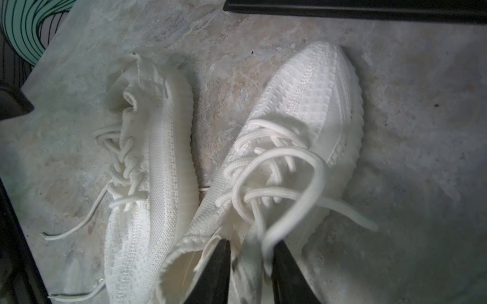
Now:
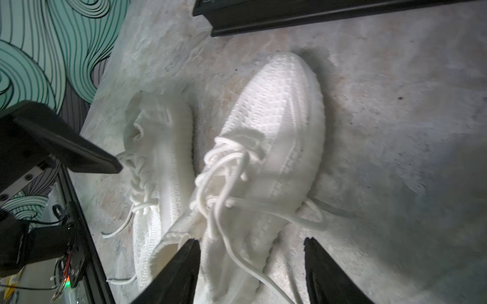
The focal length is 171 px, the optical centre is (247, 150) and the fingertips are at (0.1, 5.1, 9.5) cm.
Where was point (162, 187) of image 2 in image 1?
[154, 178]
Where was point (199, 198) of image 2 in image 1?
[237, 191]
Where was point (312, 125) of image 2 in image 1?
[355, 119]
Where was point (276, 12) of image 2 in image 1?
out of view
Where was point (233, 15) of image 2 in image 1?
out of view
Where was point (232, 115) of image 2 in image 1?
[266, 98]
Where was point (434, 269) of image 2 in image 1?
[469, 273]
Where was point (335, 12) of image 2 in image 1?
[374, 11]
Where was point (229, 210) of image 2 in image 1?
[275, 207]
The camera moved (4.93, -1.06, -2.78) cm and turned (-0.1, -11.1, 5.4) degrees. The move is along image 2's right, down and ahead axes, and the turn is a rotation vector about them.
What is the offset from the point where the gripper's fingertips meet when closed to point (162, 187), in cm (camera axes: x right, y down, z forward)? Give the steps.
In image 1: (154, 178)
Lens distortion: small
Corrected for the turn = (154, 178) rotated by (0.1, 11.1, -5.4) degrees = (196, 182)
Parallax in x = 196 - 162 = 34 px
Pixels from centre = 196 - 247 = -51 px
Depth = (focal length * move right - pixels from centre * move ahead) / parallax = (171 * 4.93 - (-51) * (-2.78)) / 34 = (843.03 - 141.78) / 34 = 701.25 / 34 = 20.6 cm
Right of the camera ≈ -10.3 cm
Down from the camera ≈ 4.2 cm
From the fingertips = (right, down, depth) - fingertips = (-10.3, 4.2, 20.6) - (0.1, 5.1, 9.5) = (-10.4, -0.9, 11.1) cm
Between the fingers? no
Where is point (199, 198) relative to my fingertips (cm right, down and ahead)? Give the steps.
In image 1: (237, 191)
Lens distortion: small
Corrected for the turn = (237, 191) rotated by (0.1, 11.1, -5.4) degrees = (274, 190)
Parallax in x = 274 - 199 = 75 px
Pixels from centre = 274 - 247 = 27 px
Depth = (focal length * move right - pixels from centre * move ahead) / parallax = (171 * 4.93 - 27 * (-2.78)) / 75 = (843.03 - (-75.06)) / 75 = 918.09 / 75 = 12.2 cm
Right of the camera ≈ -3.4 cm
Down from the camera ≈ 3.2 cm
From the fingertips = (right, down, depth) - fingertips = (-3.4, 3.2, 12.2) - (0.1, 5.1, 9.5) = (-3.5, -1.9, 2.7) cm
Between the fingers? no
